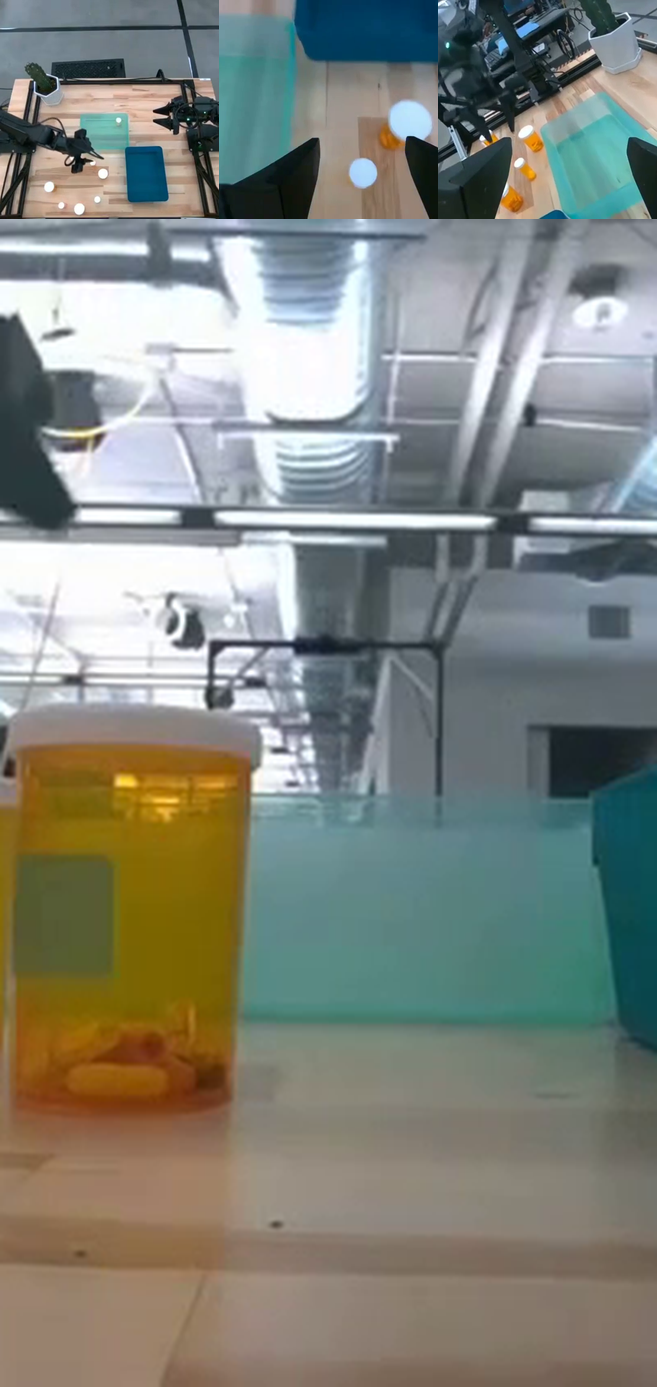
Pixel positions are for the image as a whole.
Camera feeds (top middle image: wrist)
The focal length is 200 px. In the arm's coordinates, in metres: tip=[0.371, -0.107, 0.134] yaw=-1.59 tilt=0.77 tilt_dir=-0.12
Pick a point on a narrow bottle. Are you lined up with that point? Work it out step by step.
Narrow bottle: at (362, 172)
Where the gripper would land if lowered straight down: (340, 174)
Gap right in the image ≈ 0.015 m
Gap up in the image ≈ -0.005 m
Image right, in the arm's axes = (cos(yaw), sin(yaw)) = (cos(-1.59), sin(-1.59)) = (-0.019, -1.000)
Image up, in the arm's axes = (-sin(yaw), cos(yaw)) = (1.000, -0.019)
Move = gap right × image right + gap up × image up = 0.015 × (-0.019, -1.000) + (-0.005) × (1.000, -0.019) = (-0.005, -0.015) m
Goal = tip + move = (0.371, -0.107) + (-0.005, -0.015) = (0.366, -0.122) m
Distance to move = √((-0.005)² + (-0.015)²) = 0.016 m
Lined up (within 0.02 m)? 0.016 < 0.02, so yes
